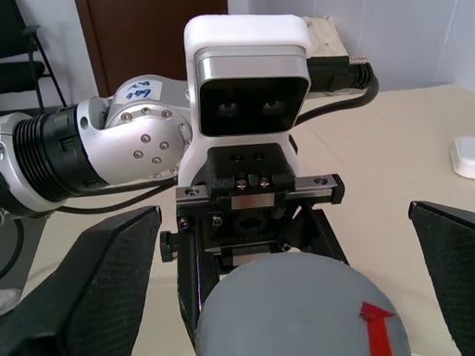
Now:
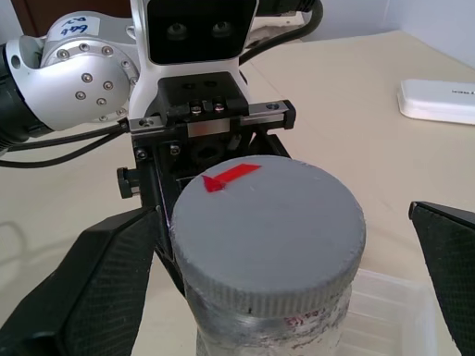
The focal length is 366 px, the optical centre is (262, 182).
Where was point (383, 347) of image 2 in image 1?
out of view
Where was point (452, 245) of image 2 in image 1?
on the gripper
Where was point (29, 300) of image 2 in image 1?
on the gripper
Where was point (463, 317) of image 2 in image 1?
on the gripper
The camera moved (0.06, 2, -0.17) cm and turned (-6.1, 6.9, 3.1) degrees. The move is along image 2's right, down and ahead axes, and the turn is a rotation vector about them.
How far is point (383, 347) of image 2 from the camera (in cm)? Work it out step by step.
Match in image 1: out of view, so can't triangulate
Depth by eye ~ 26.8 cm
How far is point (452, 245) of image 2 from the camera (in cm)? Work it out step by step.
Match in image 1: it moves with the camera, so can't triangulate
Depth by eye ~ 8.4 cm
